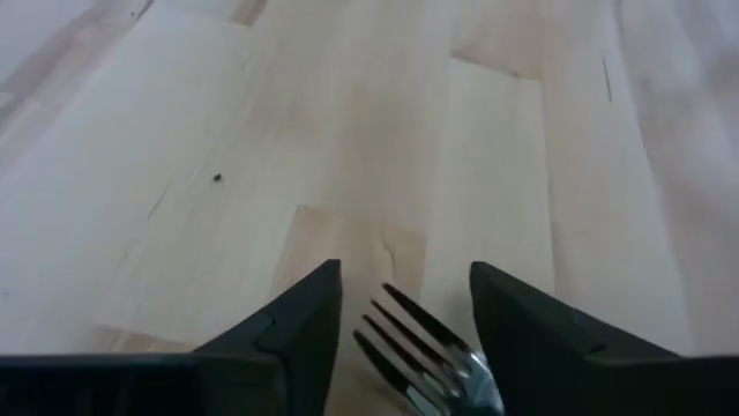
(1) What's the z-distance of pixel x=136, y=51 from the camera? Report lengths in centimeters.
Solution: 13.6
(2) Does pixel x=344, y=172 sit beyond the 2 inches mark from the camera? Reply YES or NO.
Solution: YES
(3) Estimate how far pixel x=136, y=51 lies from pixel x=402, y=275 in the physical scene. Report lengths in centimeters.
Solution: 12.6
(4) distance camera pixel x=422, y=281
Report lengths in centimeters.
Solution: 11.1
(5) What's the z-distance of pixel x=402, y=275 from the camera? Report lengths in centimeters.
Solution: 11.0
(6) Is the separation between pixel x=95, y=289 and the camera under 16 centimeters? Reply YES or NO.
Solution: YES
